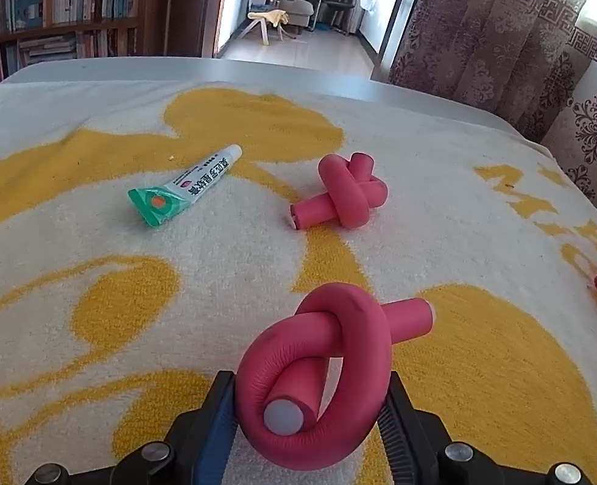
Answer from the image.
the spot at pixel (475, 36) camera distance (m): 0.499
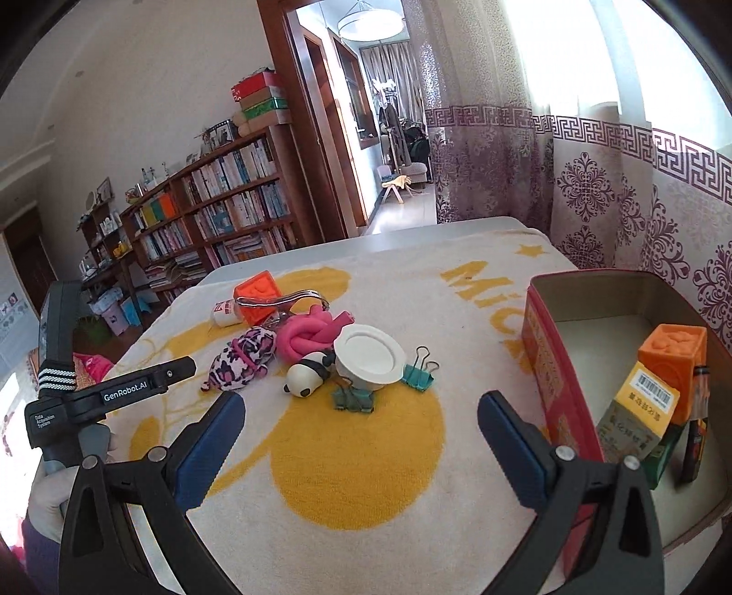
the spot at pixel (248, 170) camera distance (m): 1.324
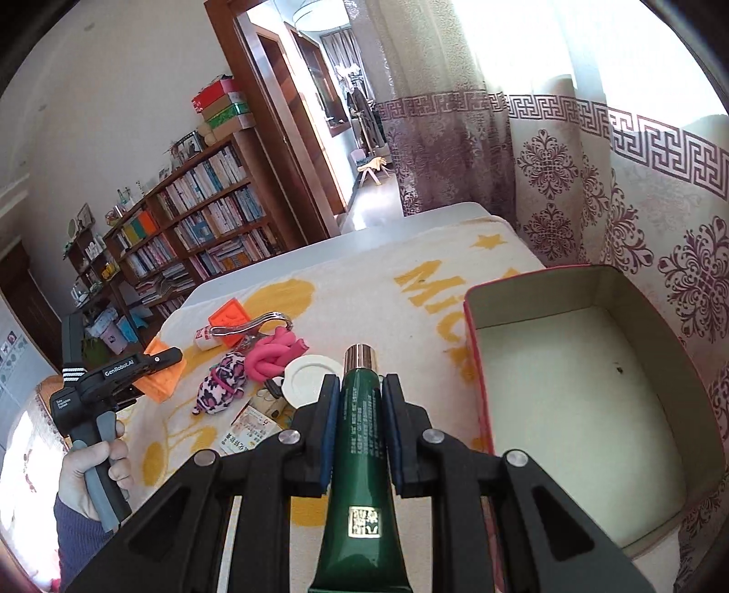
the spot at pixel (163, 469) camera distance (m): 0.245
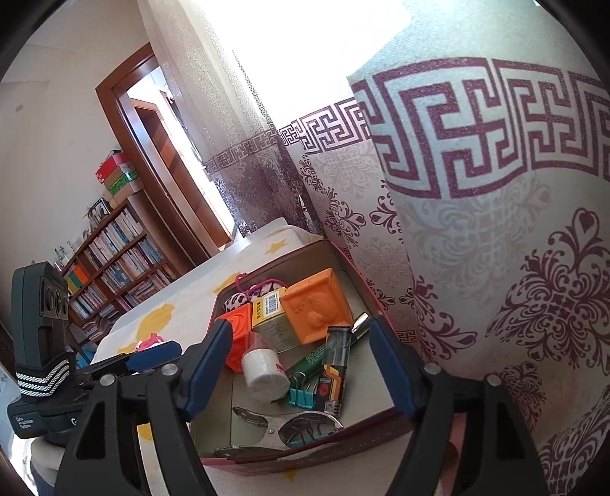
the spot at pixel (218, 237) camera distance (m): 2.738
